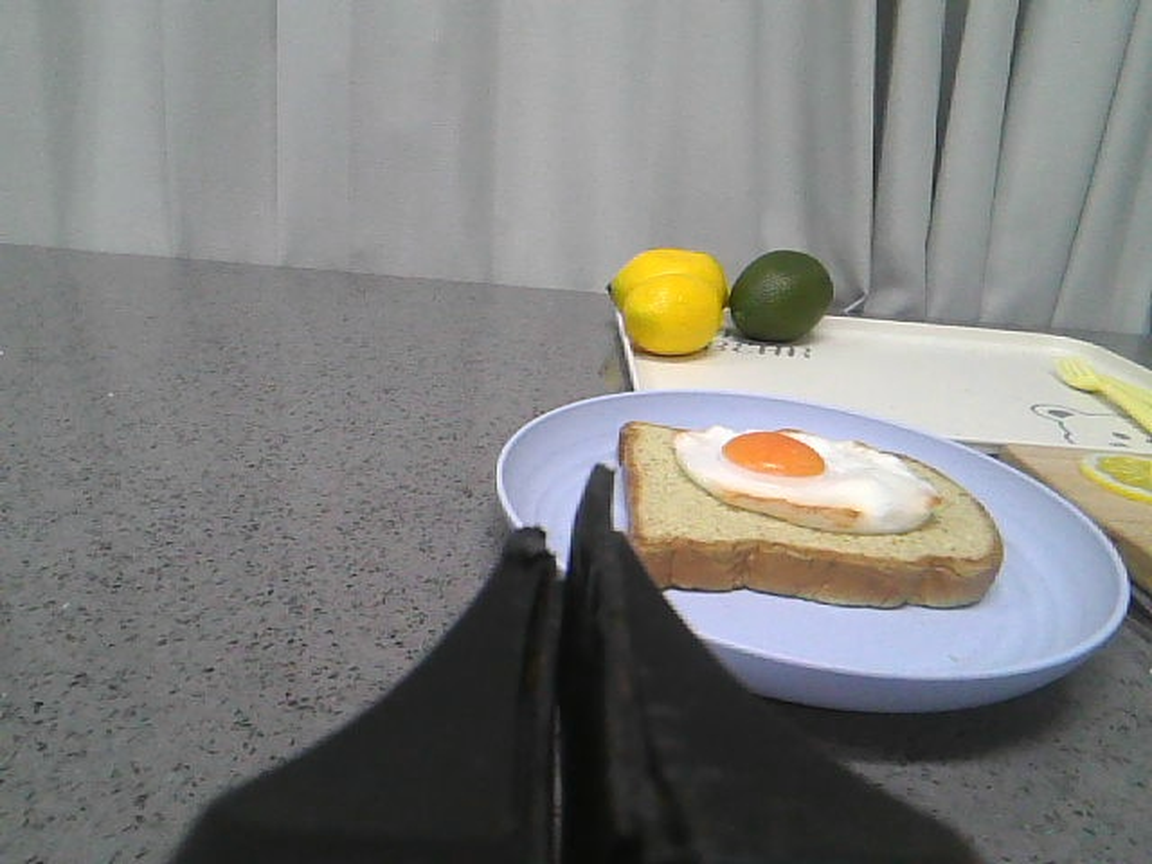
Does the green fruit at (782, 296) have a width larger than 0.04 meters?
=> Yes.
